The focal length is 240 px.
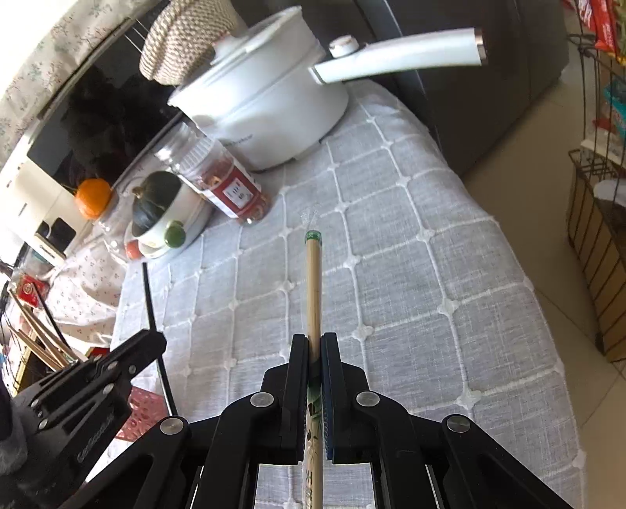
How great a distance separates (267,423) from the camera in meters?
0.072

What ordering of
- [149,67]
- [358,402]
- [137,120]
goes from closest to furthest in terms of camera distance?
[358,402], [149,67], [137,120]

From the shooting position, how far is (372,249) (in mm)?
263

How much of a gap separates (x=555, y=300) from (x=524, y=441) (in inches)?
16.09

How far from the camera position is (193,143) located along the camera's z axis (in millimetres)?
323

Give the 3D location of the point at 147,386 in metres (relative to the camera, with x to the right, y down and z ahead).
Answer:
(-0.236, 0.174, 0.332)

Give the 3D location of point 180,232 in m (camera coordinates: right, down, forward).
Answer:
(-0.179, -0.042, 0.357)

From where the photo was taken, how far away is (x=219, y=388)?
270mm

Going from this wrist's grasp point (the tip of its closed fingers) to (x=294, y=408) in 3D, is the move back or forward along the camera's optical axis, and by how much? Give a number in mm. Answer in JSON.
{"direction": "back", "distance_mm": 55}

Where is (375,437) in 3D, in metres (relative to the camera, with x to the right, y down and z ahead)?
(0.017, 0.047, 0.067)

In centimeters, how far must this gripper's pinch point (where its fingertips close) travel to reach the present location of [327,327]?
12.1

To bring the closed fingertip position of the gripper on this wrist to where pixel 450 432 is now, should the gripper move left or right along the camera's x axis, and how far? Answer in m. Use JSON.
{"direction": "right", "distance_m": 0.035}

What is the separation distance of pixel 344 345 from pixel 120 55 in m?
0.654

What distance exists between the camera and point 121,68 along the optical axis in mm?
387

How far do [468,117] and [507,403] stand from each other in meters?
0.546

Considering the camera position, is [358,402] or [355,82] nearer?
[358,402]

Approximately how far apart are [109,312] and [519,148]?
119.6cm

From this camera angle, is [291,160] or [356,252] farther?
[291,160]

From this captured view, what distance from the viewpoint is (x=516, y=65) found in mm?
454

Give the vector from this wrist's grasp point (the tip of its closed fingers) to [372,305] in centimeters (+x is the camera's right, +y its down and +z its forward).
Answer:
(4.8, -0.2, 10.7)

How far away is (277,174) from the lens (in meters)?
0.400

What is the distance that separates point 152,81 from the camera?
44.7 cm

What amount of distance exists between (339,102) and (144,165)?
47.2 cm

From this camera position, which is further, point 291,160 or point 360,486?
point 291,160

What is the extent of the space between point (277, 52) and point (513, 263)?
32.9cm

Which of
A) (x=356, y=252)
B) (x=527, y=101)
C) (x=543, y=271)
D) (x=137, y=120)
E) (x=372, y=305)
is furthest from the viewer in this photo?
(x=527, y=101)

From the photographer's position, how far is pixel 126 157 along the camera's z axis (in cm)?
51.4
